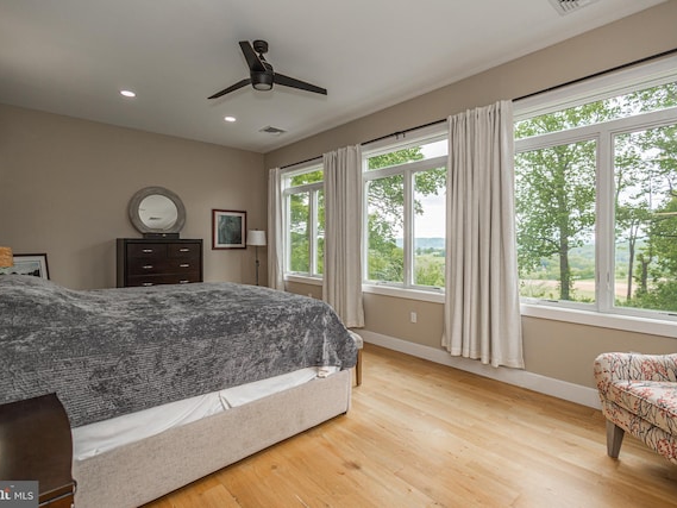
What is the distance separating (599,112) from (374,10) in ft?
6.17

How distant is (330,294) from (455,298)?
75.3 inches

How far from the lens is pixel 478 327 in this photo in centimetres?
327

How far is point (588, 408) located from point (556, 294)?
882mm

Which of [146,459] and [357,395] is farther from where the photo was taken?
[357,395]

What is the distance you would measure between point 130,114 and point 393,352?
14.2 ft

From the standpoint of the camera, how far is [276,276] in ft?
19.2

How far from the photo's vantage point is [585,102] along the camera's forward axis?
279 cm

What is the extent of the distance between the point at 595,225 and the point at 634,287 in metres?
0.52

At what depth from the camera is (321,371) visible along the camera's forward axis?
7.64 ft

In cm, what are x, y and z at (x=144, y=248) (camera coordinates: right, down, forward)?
(-250, -8, 457)

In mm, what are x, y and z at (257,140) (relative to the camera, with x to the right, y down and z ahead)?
(-1277, -1786, 5611)

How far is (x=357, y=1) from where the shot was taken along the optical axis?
2.41 m

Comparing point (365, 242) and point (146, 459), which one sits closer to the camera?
point (146, 459)

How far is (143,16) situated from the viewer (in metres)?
2.52

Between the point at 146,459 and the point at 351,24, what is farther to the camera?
the point at 351,24

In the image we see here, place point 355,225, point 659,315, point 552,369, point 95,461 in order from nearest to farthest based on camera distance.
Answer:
point 95,461 < point 659,315 < point 552,369 < point 355,225

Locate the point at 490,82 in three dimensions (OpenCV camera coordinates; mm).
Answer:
(1380, -1553, 3229)

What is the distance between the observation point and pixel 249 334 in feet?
6.60

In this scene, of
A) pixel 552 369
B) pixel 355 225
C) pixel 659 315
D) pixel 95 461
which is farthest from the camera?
pixel 355 225

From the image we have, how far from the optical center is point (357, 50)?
118 inches

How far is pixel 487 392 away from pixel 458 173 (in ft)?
6.47

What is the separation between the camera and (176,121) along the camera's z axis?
15.4 ft
